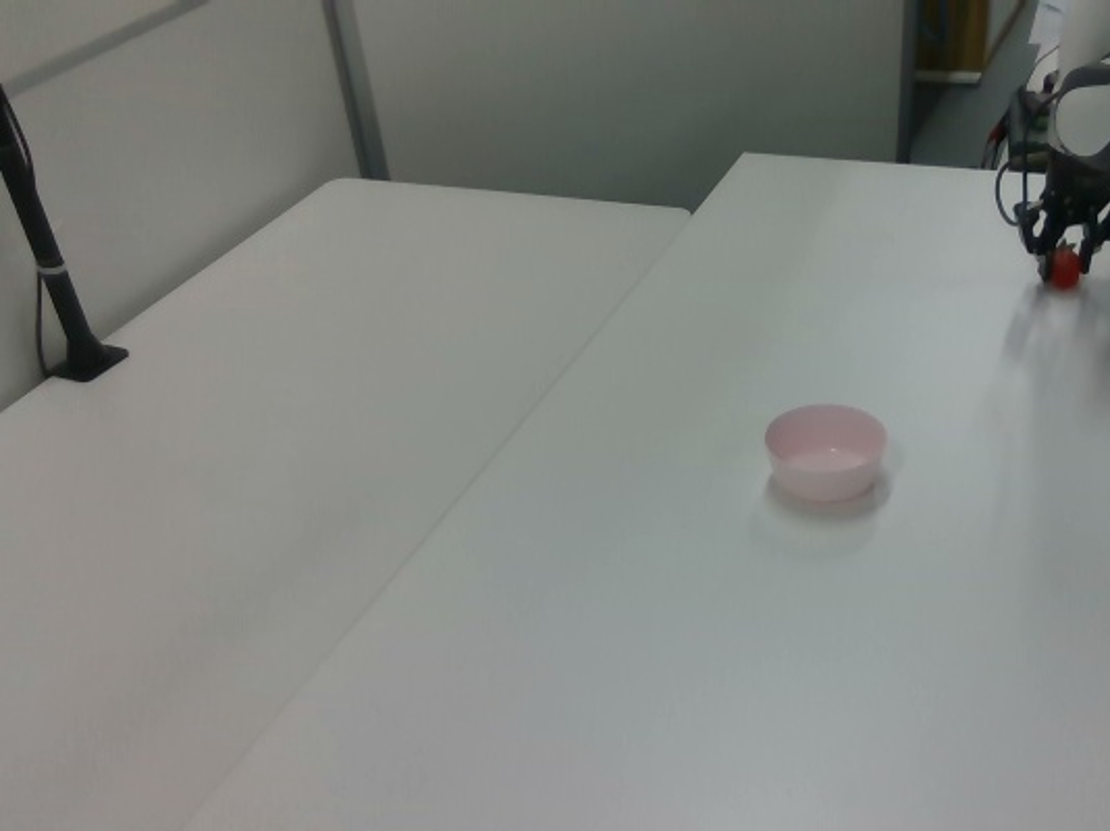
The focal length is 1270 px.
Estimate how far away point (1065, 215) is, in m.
1.445
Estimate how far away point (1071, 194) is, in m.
1.412
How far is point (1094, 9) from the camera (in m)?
1.260
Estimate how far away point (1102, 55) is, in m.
1.283
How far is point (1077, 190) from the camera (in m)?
1.406
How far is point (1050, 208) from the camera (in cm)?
144.7
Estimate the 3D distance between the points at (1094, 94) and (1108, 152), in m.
0.058
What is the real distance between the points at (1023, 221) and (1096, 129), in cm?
24.3
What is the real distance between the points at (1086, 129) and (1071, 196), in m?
0.201
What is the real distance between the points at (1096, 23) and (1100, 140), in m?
0.140
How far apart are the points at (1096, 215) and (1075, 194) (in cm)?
5.9
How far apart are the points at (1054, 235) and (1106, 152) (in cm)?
24.6
